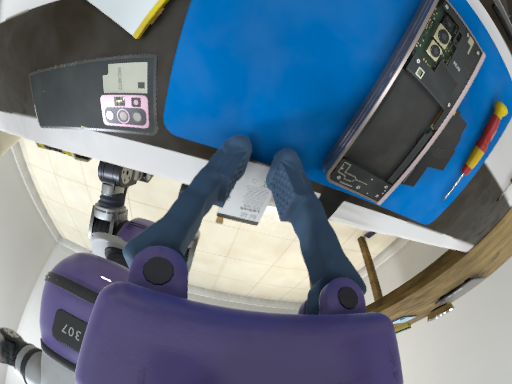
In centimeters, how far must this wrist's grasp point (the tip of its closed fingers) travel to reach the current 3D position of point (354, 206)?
10.4

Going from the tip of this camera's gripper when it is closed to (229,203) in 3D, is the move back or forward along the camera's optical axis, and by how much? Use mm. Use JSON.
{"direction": "forward", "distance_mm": 41}

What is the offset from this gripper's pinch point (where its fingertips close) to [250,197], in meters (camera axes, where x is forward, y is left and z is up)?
(0.035, 0.007, -0.025)

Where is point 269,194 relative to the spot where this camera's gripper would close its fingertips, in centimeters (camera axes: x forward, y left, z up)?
(3.1, -0.9, -2.2)

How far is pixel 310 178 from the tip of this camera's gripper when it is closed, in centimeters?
4.7

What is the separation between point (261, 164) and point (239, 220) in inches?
2.61

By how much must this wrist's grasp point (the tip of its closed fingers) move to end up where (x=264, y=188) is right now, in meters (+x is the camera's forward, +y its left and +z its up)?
(0.027, -0.004, -0.018)

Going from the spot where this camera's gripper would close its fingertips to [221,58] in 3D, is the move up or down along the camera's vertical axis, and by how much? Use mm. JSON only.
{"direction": "up", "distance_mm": 57}

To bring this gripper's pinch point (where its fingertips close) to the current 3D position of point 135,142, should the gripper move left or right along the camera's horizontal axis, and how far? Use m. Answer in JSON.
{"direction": "left", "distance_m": 0.097}

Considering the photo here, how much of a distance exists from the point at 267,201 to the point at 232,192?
30 mm

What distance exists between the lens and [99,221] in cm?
65.9

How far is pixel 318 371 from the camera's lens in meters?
0.033

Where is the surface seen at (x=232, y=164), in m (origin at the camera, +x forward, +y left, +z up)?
(0.104, 0.012, 0.014)

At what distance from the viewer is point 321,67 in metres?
0.102

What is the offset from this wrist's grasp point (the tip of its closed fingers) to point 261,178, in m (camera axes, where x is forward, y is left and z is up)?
(0.020, -0.002, -0.010)

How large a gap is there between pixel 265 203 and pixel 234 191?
28 mm

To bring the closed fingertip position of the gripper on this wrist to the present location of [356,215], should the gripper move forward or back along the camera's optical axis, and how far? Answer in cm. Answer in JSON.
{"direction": "forward", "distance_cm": 5.0}

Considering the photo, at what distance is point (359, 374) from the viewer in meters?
0.032

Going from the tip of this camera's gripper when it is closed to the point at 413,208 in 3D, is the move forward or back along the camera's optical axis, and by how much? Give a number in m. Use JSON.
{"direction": "forward", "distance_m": 0.040}

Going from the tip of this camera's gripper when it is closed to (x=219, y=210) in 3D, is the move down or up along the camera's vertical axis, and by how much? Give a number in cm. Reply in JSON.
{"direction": "down", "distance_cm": 3.7}
